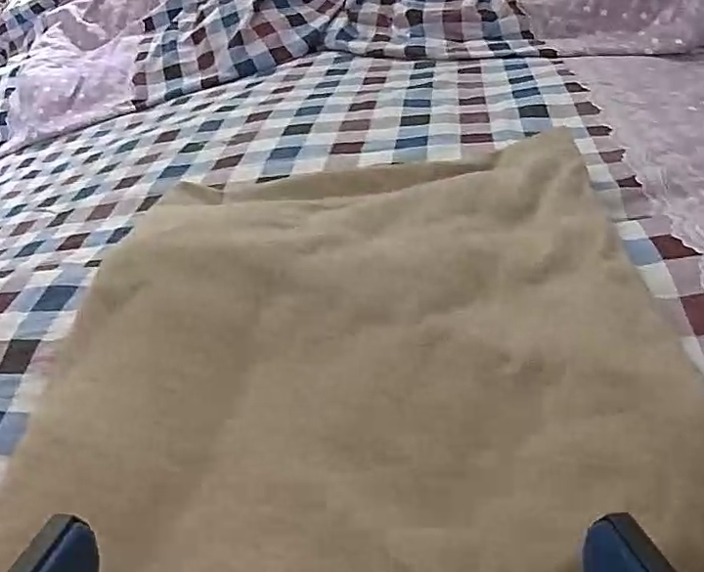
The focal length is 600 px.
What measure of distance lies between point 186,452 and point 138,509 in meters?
0.029

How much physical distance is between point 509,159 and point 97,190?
366 millimetres

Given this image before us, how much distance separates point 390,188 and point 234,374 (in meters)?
0.181

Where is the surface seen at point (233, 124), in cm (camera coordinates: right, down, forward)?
(-11.4, -15.8, 56.3)

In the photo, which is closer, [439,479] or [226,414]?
[439,479]

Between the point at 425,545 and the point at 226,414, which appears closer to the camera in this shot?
the point at 425,545

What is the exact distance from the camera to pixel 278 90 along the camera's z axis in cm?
64.3

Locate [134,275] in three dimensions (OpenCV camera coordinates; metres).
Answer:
(-0.114, -0.007, 0.302)

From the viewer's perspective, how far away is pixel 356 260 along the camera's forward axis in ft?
0.899

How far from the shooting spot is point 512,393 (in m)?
0.200

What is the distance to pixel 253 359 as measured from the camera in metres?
0.241

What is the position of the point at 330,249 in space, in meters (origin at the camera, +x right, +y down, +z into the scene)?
(-0.010, -0.017, 0.287)

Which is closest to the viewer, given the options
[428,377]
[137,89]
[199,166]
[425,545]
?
[425,545]

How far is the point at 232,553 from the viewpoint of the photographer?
0.173 m

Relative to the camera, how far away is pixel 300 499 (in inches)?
7.32

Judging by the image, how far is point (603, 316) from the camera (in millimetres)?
217

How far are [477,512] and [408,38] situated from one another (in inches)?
25.88

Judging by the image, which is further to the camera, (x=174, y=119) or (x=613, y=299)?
(x=174, y=119)

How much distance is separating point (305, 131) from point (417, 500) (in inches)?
15.26

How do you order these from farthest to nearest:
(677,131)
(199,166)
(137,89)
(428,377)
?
(137,89), (199,166), (677,131), (428,377)

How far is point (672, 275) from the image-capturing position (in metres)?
0.249

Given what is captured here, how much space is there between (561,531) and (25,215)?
0.541 metres

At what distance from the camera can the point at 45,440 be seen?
228 millimetres
